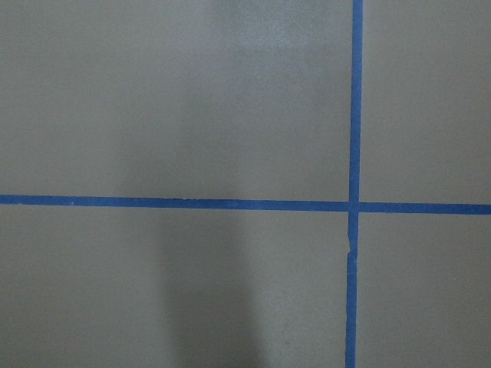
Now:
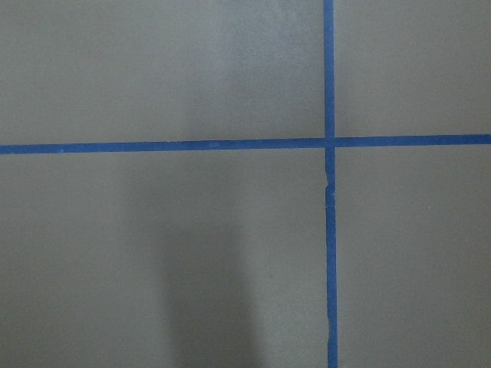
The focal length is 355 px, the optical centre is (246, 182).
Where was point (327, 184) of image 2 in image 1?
[350, 250]
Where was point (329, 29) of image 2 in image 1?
[357, 88]
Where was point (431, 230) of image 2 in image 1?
[456, 302]
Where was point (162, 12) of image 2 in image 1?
[181, 62]
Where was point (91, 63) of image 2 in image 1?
[105, 112]
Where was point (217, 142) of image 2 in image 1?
[235, 202]
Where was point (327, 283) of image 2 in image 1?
[346, 352]
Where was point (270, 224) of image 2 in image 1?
[288, 289]
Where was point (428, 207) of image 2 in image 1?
[453, 278]
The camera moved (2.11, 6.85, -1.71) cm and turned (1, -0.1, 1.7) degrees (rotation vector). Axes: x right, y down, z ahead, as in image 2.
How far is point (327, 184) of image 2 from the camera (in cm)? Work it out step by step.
In image 1: (350, 250)
Lens distortion: small
Corrected for the turn = (350, 250) rotated by (-1, 0.1, -1.7) degrees = (353, 253)
Disparity in y = 253 - 184 = 69 px
Pixels from centre = 253 - 182 = 71 px
Depth = (focal length * move down - pixels from centre * move ahead) / disparity = (355 * 6.85 - 71 * (-1.71)) / 69 = (2431.75 - (-121.41)) / 69 = 2553.16 / 69 = 37.0 cm
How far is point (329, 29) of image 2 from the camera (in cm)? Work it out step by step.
In image 1: (357, 88)
Lens distortion: small
Corrected for the turn = (357, 88) rotated by (-1, 0.1, -1.7) degrees = (354, 91)
Disparity in y = 91 - 29 = 62 px
Pixels from centre = 91 - 182 = -91 px
Depth = (focal length * move down - pixels from centre * move ahead) / disparity = (355 * 6.85 - (-91) * (-1.71)) / 62 = (2431.75 - 155.61) / 62 = 2276.14 / 62 = 36.7 cm
